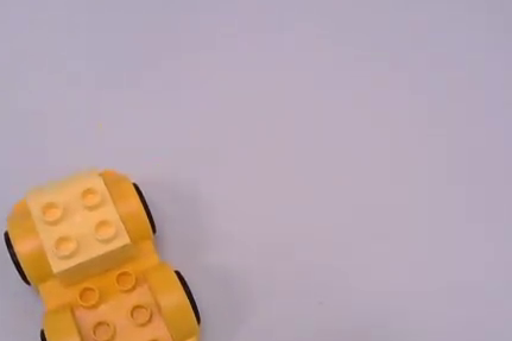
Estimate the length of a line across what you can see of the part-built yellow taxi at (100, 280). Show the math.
Real span ≈ 5.1 cm
Endpoints: (43, 306), (158, 254)
Span in the image = sqrt((158 - 43)^2 + (306 - 254)^2) = 126 px
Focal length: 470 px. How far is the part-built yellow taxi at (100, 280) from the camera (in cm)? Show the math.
Distance from the camera = focal length * real span / span in the image = 470 * 5.1 / 126 = 19.0 cm
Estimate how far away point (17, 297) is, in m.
0.208
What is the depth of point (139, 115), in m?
0.257
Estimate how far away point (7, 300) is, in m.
0.208
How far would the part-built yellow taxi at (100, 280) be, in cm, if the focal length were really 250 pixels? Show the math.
Distance from the camera = focal length * real span / span in the image = 250 * 5.1 / 126 = 10.1 cm
